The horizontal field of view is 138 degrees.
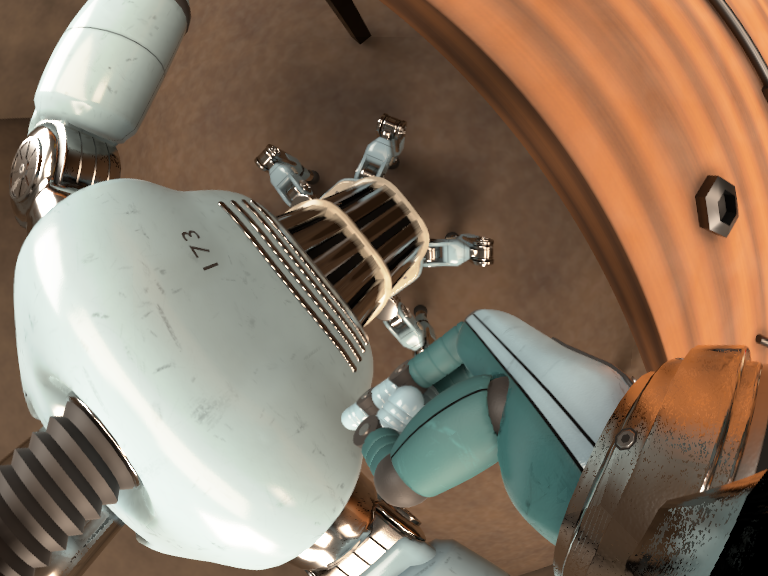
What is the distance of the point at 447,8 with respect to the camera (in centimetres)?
14.9

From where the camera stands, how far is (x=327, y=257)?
439 millimetres

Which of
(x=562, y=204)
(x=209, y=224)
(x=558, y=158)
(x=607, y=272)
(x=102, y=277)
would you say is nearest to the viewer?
(x=102, y=277)

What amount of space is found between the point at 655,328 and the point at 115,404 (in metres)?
0.359

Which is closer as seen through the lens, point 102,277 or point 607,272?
point 102,277

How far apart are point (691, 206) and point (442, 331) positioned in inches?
37.38

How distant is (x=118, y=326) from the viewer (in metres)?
0.122

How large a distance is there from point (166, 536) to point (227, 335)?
150 millimetres

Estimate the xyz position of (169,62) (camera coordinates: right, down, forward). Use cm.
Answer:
(-20.3, -21.3, 20.0)

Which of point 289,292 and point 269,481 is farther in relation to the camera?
point 289,292

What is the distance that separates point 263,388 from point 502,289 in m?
0.947

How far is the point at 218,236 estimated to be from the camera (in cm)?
21.3

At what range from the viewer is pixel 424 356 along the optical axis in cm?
12.6

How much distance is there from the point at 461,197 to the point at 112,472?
0.988 m

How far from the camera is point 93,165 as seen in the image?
0.175 meters

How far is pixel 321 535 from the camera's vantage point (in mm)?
155

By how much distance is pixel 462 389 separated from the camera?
0.078m

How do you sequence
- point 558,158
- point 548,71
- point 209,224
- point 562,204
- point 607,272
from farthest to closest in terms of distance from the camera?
point 562,204 → point 607,272 → point 209,224 → point 558,158 → point 548,71

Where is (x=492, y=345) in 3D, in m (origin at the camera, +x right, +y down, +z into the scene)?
(0.032, 0.017, 0.091)

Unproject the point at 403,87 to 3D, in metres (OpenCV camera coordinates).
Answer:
(0.061, -0.622, 0.858)

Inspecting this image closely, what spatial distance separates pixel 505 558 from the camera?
149.6 centimetres

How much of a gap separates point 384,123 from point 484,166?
1.218 feet
